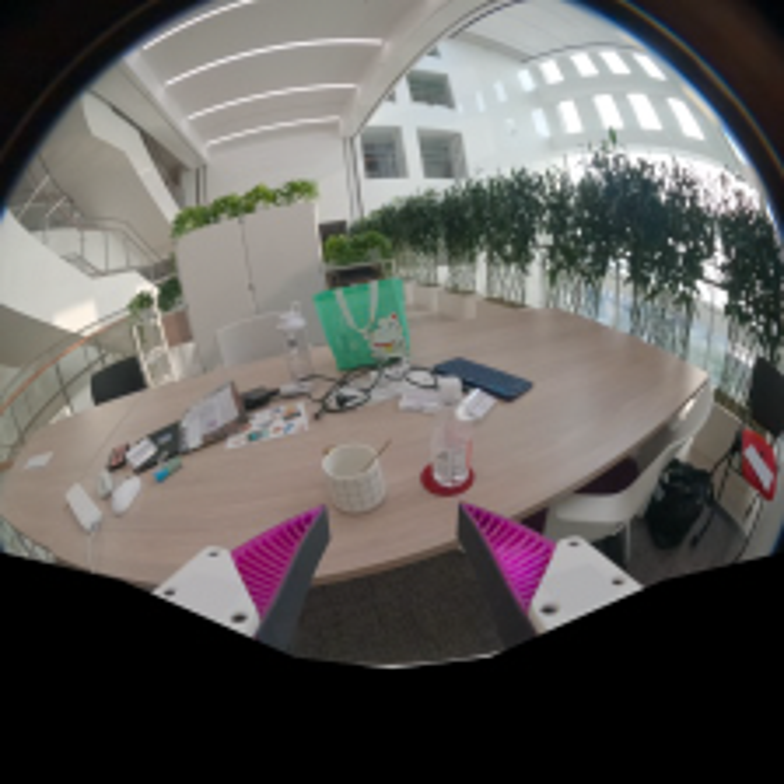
Prompt: Distance of the white cup near (355, 491) from the lens? Tell me briefly.
Response: 41.8 cm, roughly.

Prompt: Ignore everything else; how wide is the white cup near (355, 491)? Tell me briefly.
Response: Probably around 7.6 cm.

